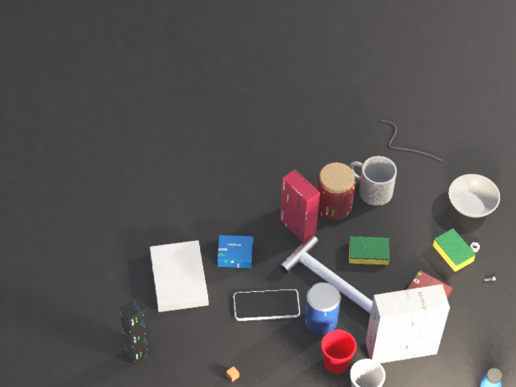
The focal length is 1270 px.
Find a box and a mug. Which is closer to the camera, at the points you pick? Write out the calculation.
Box: at (406, 323), depth ≈ 268.0 cm
Mug: at (376, 180), depth ≈ 309.1 cm
Depths: 268.0 < 309.1
Closer: box
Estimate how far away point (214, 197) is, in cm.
305.8
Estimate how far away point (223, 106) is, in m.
3.221
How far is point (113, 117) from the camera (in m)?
3.195
